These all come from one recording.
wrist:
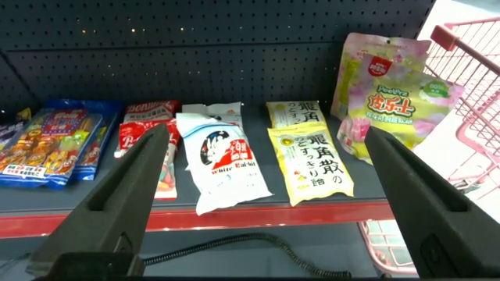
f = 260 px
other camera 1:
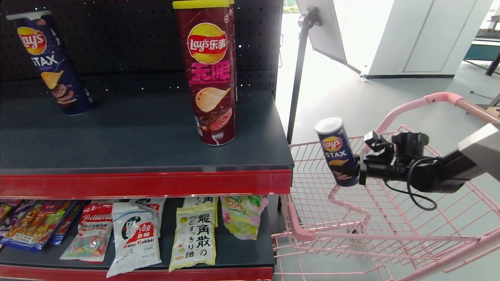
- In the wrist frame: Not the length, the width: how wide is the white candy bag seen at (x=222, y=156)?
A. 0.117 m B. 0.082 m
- A
